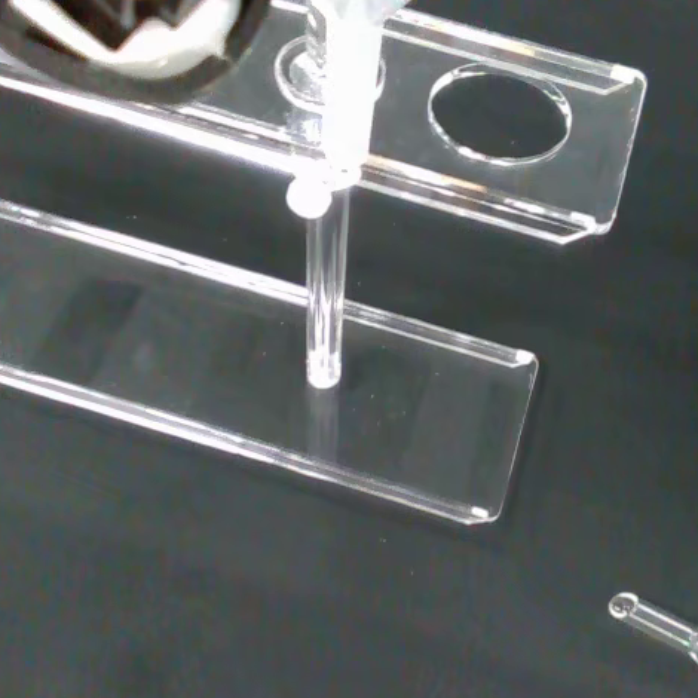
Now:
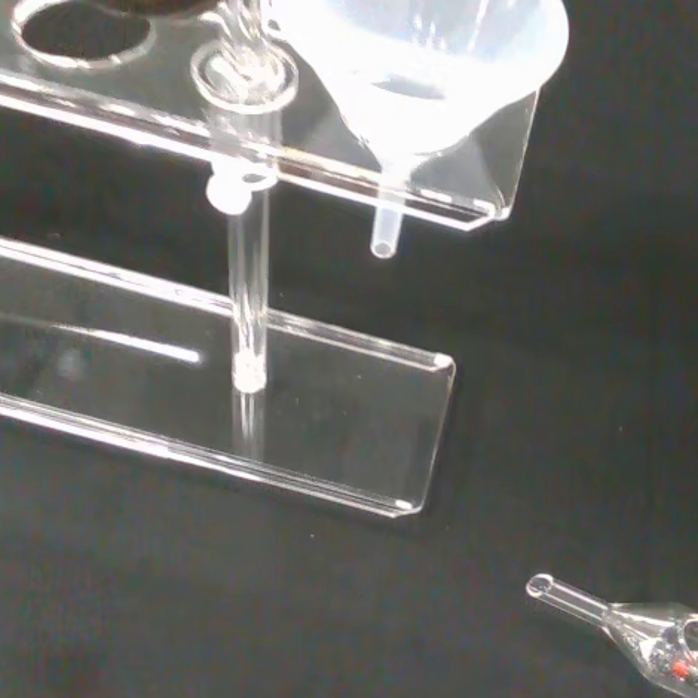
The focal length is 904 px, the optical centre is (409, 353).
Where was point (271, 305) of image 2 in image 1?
[347, 296]
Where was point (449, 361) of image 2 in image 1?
[531, 358]
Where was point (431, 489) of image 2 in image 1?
[509, 496]
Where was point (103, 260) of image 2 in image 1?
[178, 247]
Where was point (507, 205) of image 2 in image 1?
[608, 219]
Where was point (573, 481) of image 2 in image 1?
[661, 492]
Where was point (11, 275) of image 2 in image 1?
[87, 260]
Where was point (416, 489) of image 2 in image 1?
[494, 495]
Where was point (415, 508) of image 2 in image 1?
[491, 516]
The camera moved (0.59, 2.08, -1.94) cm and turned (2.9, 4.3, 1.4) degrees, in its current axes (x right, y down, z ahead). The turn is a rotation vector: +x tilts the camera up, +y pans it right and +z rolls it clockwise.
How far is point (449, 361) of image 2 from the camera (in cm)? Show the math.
Same point in image 1: (531, 358)
Lens distortion: small
Corrected for the turn = (531, 358) rotated by (-2.9, -4.3, -1.4) degrees = (463, 401)
Disparity in y = 401 - 361 = 40 px
Pixels from centre = 401 - 353 = 48 px
Depth = (focal length * move down - pixels from centre * move ahead) / disparity = (904 * 2.08 - 48 * (-1.94)) / 40 = (1880.32 - (-93.12)) / 40 = 1973.44 / 40 = 49.3 cm
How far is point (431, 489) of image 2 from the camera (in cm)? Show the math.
Same point in image 1: (509, 496)
Lens distortion: small
Corrected for the turn = (509, 496) rotated by (-2.9, -4.3, -1.4) degrees = (445, 541)
Disparity in y = 541 - 489 = 52 px
Pixels from centre = 541 - 353 = 188 px
Depth = (focal length * move down - pixels from centre * move ahead) / disparity = (904 * 2.08 - 188 * (-1.94)) / 52 = (1880.32 - (-364.72)) / 52 = 2245.04 / 52 = 43.2 cm
